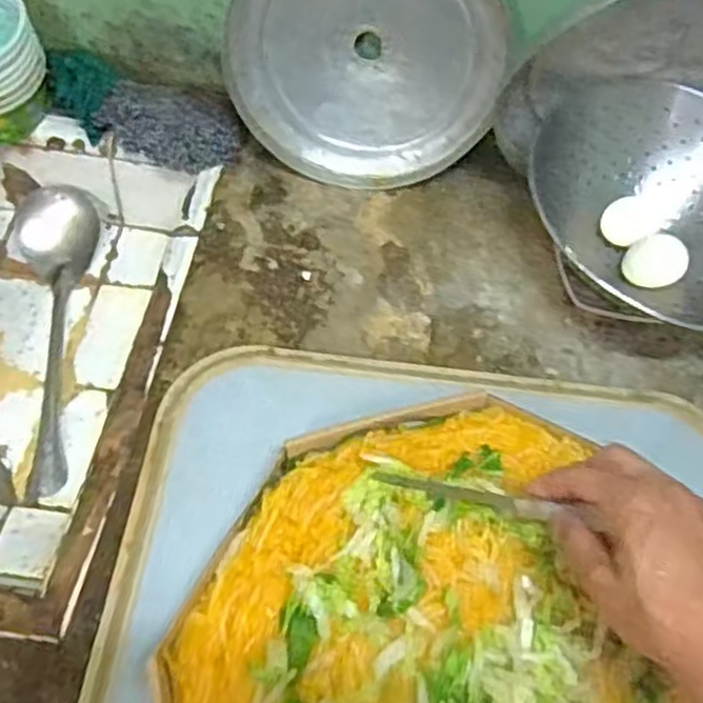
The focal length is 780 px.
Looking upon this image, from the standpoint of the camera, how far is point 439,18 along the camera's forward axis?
642mm

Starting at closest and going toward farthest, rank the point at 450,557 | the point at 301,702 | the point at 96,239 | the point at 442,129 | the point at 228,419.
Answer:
1. the point at 301,702
2. the point at 450,557
3. the point at 228,419
4. the point at 442,129
5. the point at 96,239

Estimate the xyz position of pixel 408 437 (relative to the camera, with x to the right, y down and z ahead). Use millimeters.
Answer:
(41, 59, 559)

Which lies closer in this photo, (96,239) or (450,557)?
(450,557)

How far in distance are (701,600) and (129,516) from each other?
0.374m

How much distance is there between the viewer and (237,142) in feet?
2.366

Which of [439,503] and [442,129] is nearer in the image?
[439,503]

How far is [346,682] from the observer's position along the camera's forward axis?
18.66 inches

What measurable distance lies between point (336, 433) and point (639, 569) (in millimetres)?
231

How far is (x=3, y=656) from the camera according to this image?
0.529m

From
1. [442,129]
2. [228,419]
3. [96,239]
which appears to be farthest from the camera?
[96,239]

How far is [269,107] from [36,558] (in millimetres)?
426

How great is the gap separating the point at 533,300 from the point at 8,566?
481mm

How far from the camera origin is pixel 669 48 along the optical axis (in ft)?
2.036

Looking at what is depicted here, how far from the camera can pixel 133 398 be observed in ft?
2.030

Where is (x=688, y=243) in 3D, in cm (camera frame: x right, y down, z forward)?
(29.5, -9.4, 66.8)

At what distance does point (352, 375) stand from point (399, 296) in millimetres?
93

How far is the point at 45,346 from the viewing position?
29.59 inches

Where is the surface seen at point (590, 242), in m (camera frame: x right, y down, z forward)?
(0.210, -0.096, 0.672)

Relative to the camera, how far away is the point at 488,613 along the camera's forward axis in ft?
1.637

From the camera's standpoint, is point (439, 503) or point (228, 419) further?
point (228, 419)

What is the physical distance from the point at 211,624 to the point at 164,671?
1.42 inches

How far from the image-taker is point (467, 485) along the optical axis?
519 millimetres
